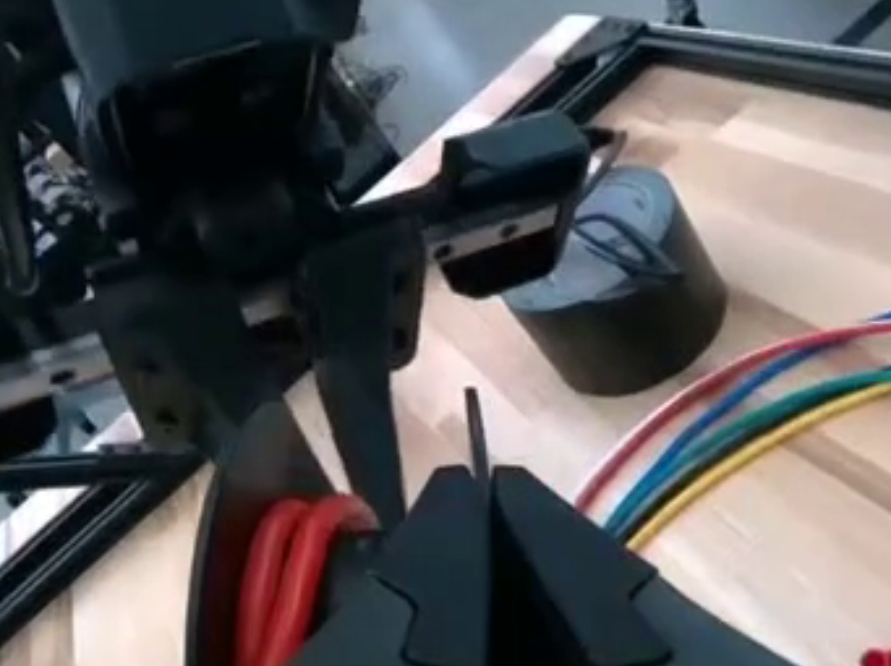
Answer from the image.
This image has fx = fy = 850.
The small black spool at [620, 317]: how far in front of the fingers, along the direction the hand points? 0.298 m
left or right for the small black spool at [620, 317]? right
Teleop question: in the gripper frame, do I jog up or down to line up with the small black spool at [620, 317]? down
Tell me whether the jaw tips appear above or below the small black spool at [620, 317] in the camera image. below
